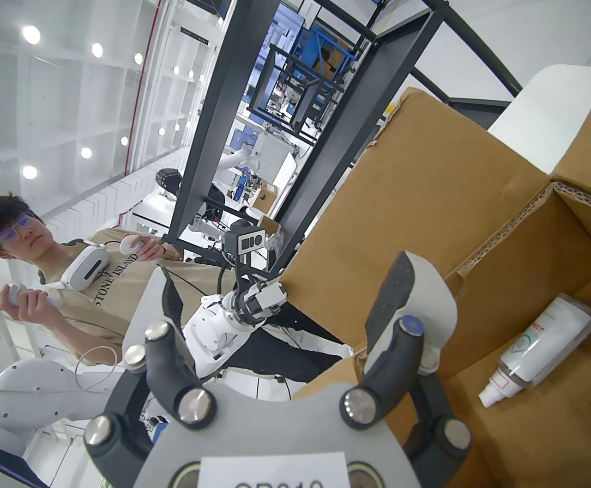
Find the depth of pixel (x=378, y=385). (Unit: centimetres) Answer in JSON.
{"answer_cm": 6.1}
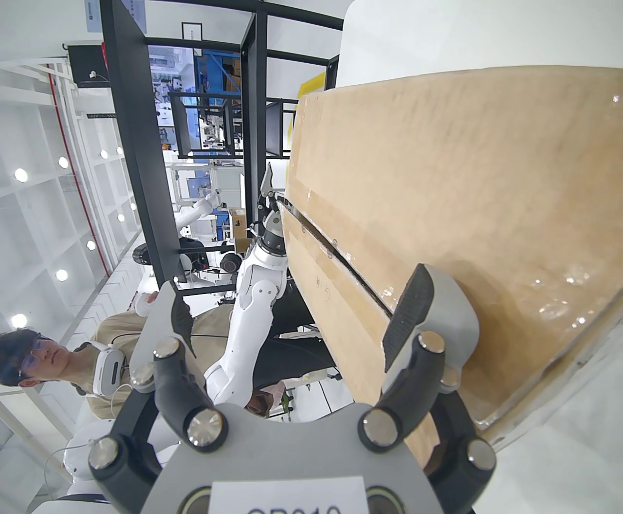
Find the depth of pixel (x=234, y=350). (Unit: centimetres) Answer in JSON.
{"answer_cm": 50.1}
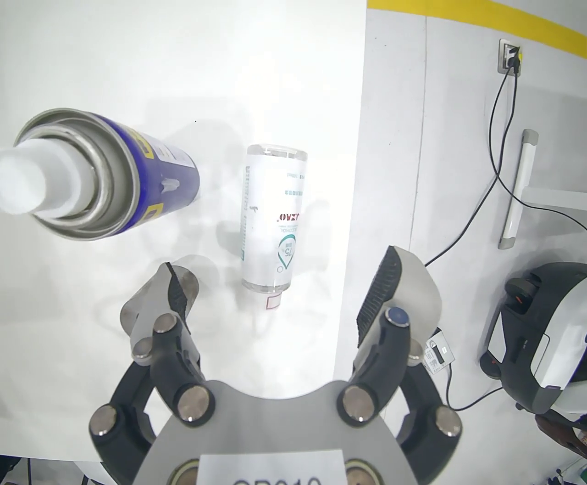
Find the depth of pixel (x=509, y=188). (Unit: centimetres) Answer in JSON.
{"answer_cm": 81.8}
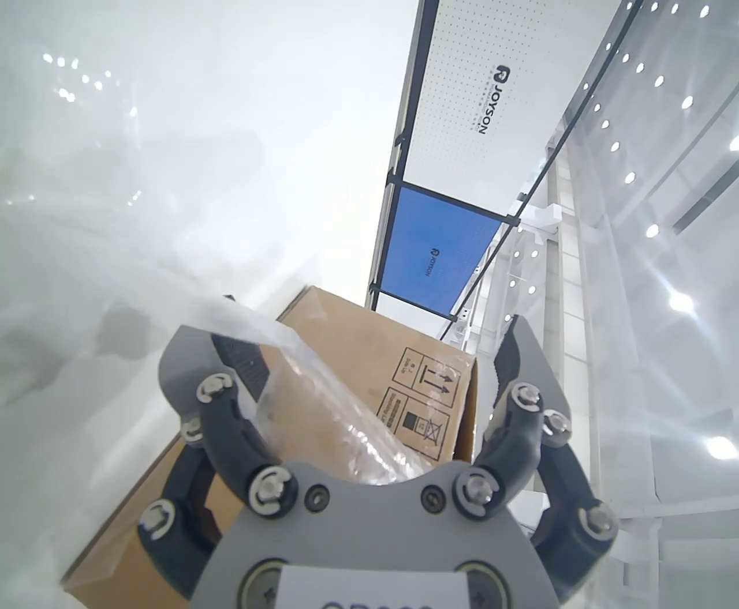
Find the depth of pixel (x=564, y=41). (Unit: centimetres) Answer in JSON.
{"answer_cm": 138.8}
